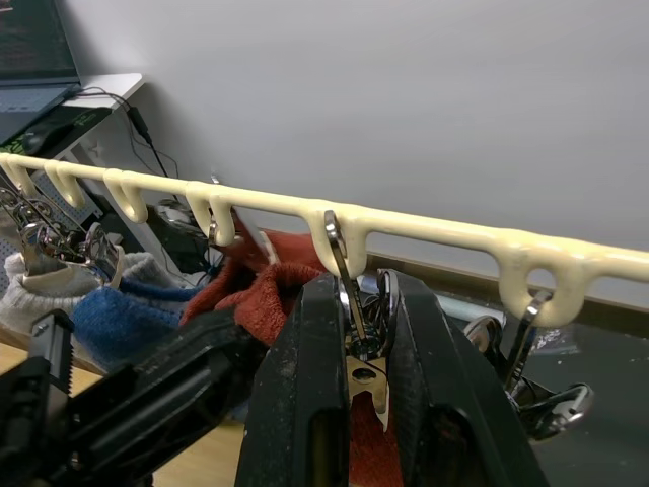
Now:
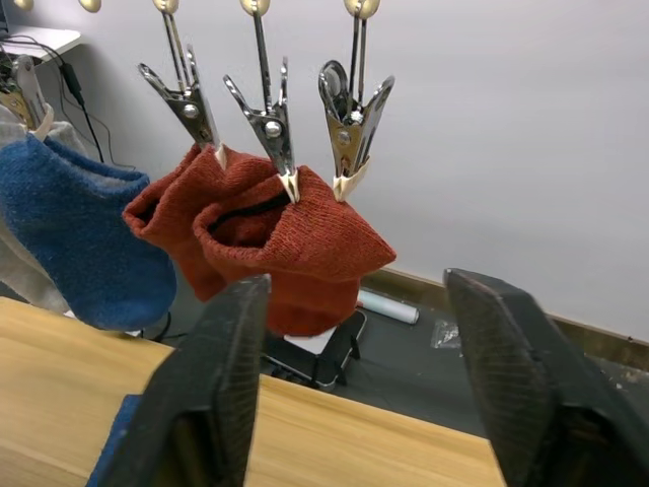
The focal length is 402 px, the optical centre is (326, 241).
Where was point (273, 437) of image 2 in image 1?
out of view
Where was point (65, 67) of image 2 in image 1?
[132, 111]
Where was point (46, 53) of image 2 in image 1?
[114, 101]
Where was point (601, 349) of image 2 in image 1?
out of view
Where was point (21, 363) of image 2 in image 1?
hidden
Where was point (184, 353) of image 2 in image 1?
on the gripper
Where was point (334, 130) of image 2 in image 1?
moved
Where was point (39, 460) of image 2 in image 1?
out of view
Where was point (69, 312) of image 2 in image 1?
hidden
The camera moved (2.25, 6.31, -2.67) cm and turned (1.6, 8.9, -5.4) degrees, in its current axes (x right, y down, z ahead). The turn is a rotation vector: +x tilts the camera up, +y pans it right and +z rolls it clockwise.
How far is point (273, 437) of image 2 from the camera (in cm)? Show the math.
Match in image 1: out of view, so can't triangulate
Estimated depth ≈ 28.8 cm
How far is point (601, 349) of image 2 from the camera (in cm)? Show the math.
Match in image 1: out of view, so can't triangulate
Estimated depth ≈ 105.3 cm
